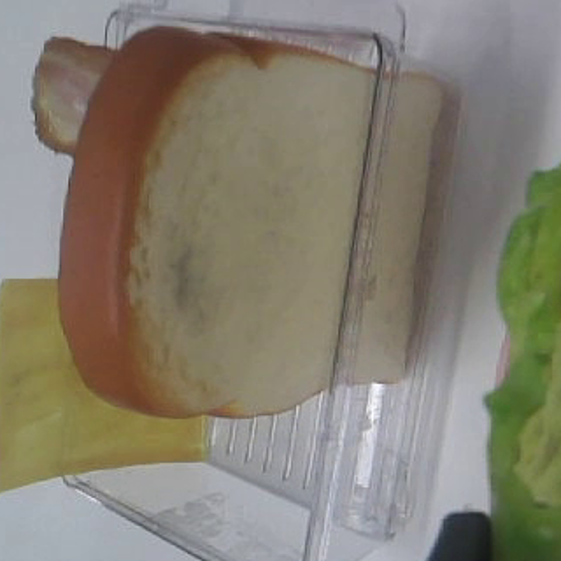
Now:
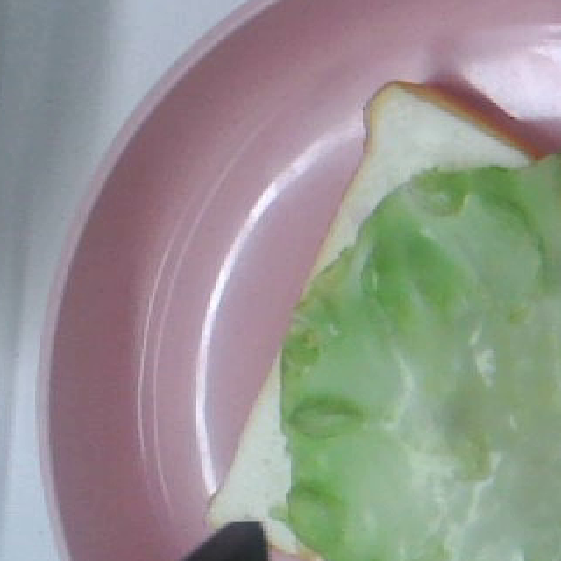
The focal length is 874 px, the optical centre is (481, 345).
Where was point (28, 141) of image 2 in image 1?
[476, 215]
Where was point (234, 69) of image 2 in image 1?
out of view
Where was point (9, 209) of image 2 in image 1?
[457, 265]
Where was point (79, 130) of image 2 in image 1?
[515, 207]
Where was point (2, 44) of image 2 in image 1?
[463, 145]
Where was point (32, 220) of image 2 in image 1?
[473, 273]
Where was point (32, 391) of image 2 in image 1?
[462, 402]
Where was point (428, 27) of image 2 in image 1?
out of view
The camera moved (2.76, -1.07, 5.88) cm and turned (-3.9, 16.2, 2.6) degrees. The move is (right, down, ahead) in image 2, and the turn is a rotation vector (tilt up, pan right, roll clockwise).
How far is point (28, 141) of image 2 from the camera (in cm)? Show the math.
Same point in image 1: (476, 215)
Lens distortion: too large to triangulate
Depth by eye ~ 22.4 cm
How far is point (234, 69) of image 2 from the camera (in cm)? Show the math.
Same point in image 1: out of view, so can't triangulate
Depth by eye ~ 18.2 cm
